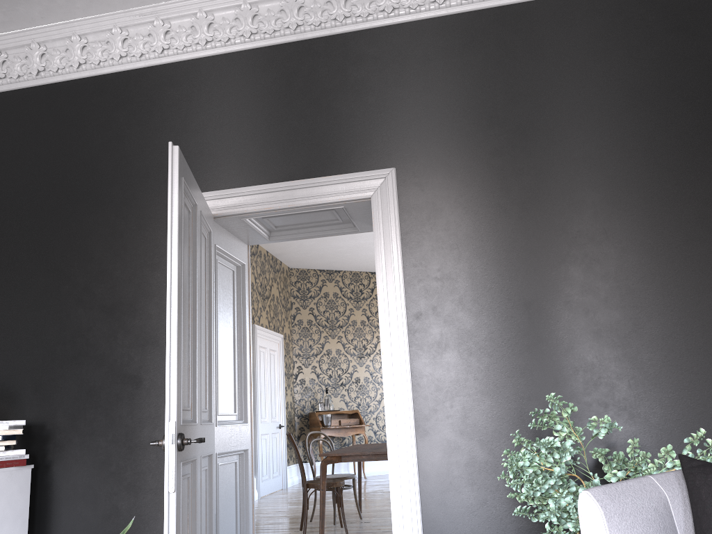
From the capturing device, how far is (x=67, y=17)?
4.34m

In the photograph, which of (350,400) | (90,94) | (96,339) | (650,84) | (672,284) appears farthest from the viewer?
(350,400)

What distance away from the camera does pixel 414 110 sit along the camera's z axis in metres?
3.85

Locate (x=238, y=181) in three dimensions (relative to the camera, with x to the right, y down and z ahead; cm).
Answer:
(-76, -63, 398)

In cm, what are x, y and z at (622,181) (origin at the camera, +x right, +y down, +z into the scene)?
(152, -55, 350)

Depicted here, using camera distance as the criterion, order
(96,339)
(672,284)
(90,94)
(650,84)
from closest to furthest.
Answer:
(672,284)
(650,84)
(96,339)
(90,94)

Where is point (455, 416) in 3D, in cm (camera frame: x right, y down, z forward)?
(55, 76, 342)

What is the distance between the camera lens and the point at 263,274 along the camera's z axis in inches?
400

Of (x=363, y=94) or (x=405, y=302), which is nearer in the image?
(x=405, y=302)

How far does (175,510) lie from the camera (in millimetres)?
2582

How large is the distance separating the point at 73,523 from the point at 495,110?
3.57 m

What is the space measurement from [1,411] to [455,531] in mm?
2937

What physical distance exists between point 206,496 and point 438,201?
2.14 meters

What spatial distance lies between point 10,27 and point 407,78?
2.89 metres

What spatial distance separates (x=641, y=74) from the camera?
361 cm

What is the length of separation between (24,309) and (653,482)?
3.83 m

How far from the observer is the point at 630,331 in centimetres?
333

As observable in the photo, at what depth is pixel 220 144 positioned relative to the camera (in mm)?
4067

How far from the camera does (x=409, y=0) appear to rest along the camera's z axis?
13.0 ft

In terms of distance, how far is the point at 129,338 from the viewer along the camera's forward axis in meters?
3.90

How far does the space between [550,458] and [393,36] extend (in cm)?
279

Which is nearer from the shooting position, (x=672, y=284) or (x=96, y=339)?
(x=672, y=284)

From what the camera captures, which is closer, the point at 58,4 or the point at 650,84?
the point at 650,84
